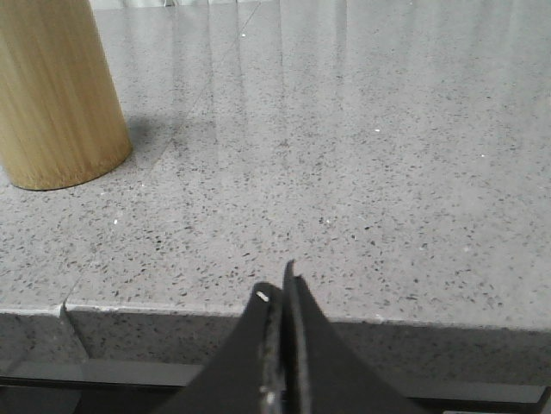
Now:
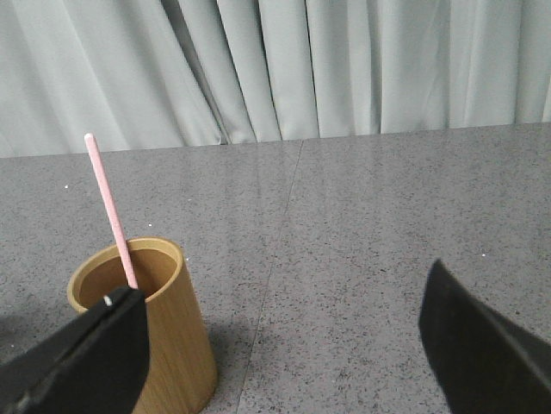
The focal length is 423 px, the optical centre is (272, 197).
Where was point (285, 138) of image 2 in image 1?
[240, 1]
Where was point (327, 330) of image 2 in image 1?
[269, 116]
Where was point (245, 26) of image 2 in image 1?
out of view
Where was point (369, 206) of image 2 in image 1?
[329, 39]
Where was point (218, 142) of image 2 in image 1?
[163, 4]
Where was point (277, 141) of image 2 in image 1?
[231, 3]
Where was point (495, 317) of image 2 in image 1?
on the gripper
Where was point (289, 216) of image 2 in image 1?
[237, 47]
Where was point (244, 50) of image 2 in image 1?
out of view
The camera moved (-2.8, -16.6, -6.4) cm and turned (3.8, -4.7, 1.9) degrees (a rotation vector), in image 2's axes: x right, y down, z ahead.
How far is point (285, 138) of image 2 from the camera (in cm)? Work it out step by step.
In image 1: (240, 1)
Lens distortion: small
With the camera's turn undone = (240, 1) rotated by (-3.8, 4.7, -1.9) degrees = (269, 35)
Parallax in y = 35 - 138 = -103 px
Pixels from centre = 35 - 197 = -162 px
Depth = (focal length × move down - pixels from centre × move ahead) / parallax = (423 × (-16.6) - (-162) × (-6.4)) / (-103) = (-7021.8 - 1036.8) / (-103) = -8058.6 / (-103) = 78.2 cm
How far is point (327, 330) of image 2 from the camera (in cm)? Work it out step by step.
In image 1: (269, 116)
Lens distortion: small
With the camera's turn undone = (269, 116) rotated by (-3.8, 4.7, -1.9) degrees = (301, 144)
Parallax in y = 144 - 330 = -186 px
Pixels from centre = 144 - 197 = -53 px
Depth = (focal length × move down - pixels from centre × move ahead) / parallax = (423 × (-16.6) - (-53) × (-6.4)) / (-186) = (-7021.8 - 339.2) / (-186) = -7361 / (-186) = 39.6 cm
